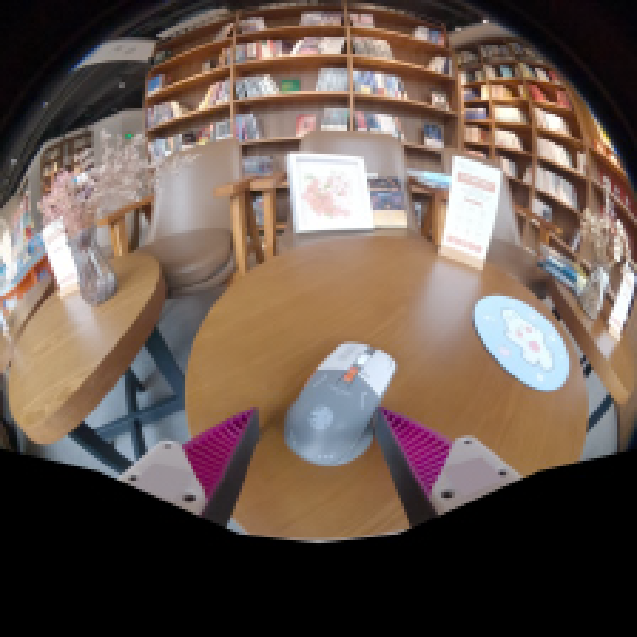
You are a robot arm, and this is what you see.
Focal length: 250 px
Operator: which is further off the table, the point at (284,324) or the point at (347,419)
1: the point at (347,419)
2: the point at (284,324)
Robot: 1: the point at (347,419)
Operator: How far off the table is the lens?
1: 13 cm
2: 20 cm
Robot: 2: 20 cm
